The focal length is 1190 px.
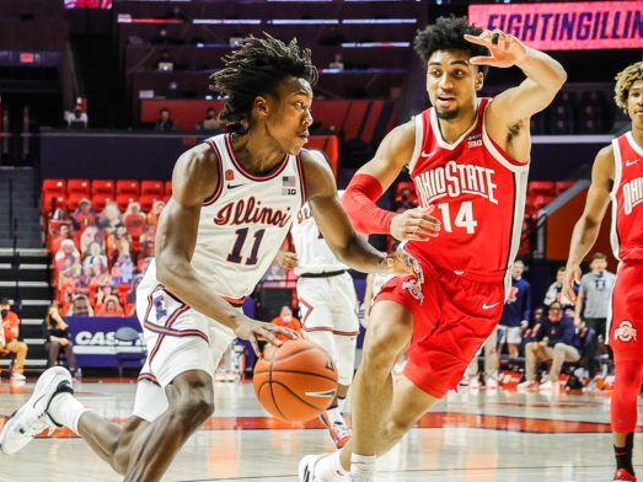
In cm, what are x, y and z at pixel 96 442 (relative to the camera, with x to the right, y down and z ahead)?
(-91, 82, 486)

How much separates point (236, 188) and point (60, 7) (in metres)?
24.1

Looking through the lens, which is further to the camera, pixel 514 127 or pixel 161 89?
pixel 161 89

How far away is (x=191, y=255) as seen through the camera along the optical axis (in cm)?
455

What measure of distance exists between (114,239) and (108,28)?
1123 centimetres

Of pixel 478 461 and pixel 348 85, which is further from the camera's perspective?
pixel 348 85

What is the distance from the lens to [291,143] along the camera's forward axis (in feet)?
15.6

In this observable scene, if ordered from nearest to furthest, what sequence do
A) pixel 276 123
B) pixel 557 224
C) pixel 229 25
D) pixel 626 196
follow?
pixel 276 123, pixel 626 196, pixel 557 224, pixel 229 25

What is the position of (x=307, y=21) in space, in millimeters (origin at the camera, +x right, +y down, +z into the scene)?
(-314, -5100, 27670)

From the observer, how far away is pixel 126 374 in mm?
18745

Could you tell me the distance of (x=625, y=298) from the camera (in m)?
6.22

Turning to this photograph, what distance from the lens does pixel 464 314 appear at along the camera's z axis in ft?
17.5

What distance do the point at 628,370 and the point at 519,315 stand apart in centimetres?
1138

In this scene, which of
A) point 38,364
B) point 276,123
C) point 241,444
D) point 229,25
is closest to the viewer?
point 276,123

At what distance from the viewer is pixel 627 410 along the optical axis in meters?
6.04

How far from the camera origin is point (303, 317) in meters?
8.93

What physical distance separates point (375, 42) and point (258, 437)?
2002 centimetres

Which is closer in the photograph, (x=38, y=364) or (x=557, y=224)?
(x=38, y=364)

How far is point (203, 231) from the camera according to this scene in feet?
15.5

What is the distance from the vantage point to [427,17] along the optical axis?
90.3ft

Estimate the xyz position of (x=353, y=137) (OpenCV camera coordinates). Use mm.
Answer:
(708, -2298, 26319)

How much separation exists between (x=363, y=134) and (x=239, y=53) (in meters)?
21.5

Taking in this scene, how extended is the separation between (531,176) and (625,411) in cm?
2091
